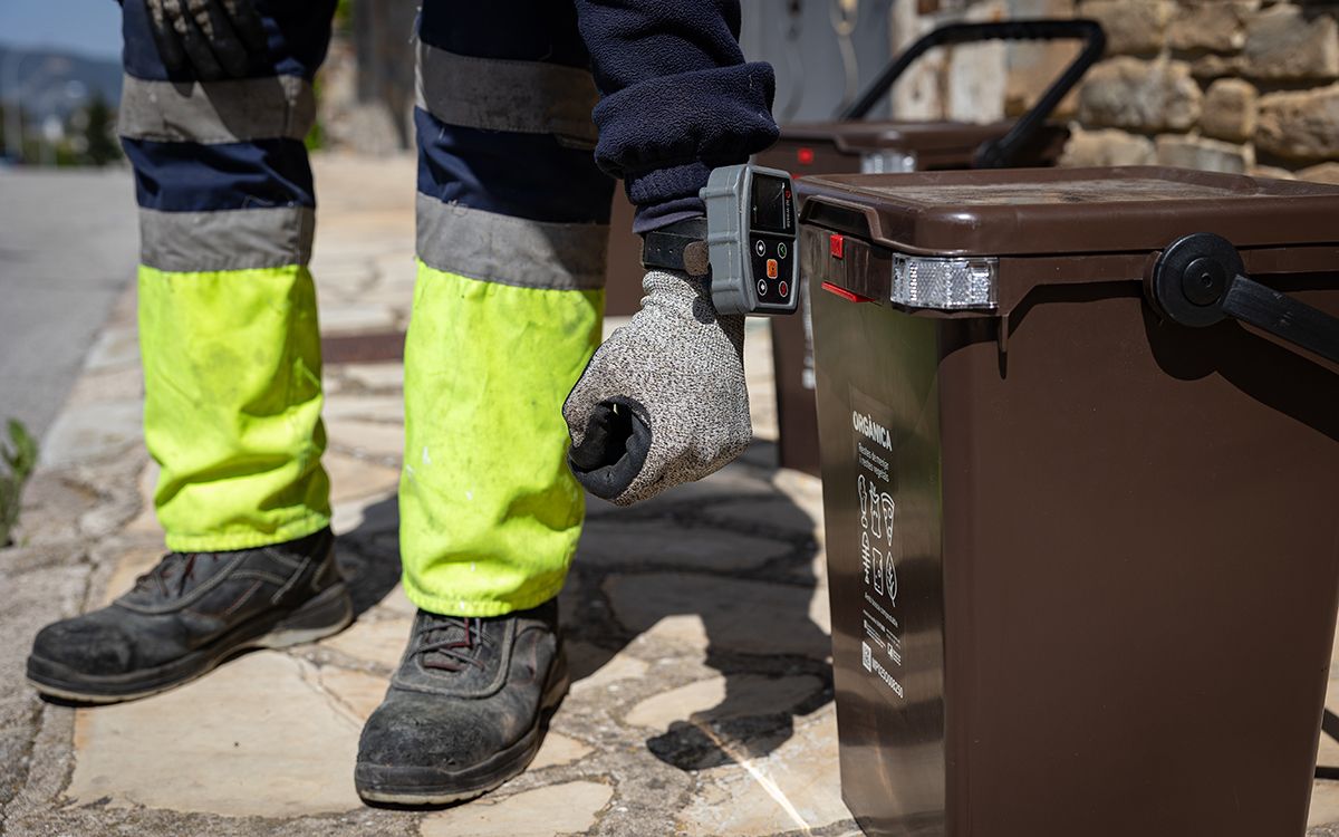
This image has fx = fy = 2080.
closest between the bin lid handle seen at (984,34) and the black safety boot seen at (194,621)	The black safety boot.
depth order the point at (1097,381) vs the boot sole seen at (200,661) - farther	The boot sole seen at (200,661).
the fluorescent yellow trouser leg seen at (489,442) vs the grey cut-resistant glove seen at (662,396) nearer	The grey cut-resistant glove.
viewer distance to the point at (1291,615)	1.36 m.
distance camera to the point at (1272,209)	1.29 m.
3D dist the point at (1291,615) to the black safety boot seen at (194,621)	0.91 m.
